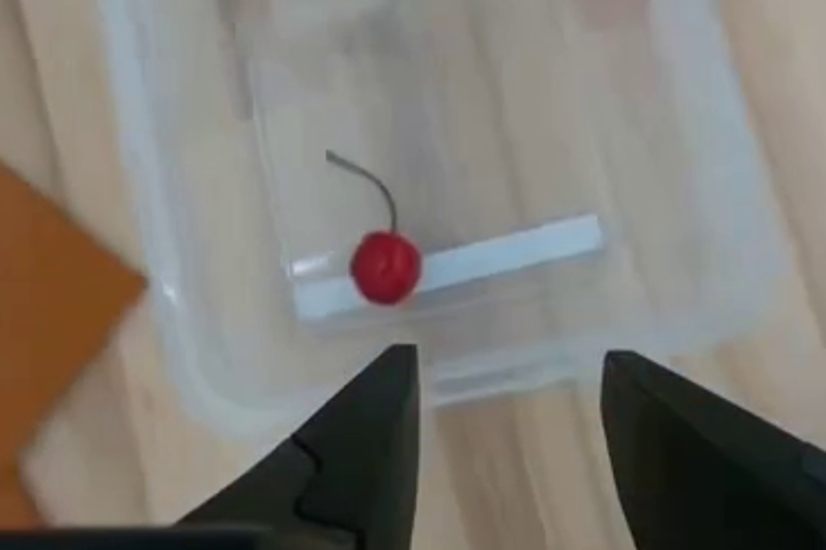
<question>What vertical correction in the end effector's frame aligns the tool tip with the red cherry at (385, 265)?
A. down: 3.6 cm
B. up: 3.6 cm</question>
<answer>A.</answer>
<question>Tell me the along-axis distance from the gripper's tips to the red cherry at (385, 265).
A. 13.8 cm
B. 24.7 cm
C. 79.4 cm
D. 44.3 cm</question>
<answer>A.</answer>
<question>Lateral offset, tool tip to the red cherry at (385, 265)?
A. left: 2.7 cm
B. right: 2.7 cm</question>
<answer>A.</answer>
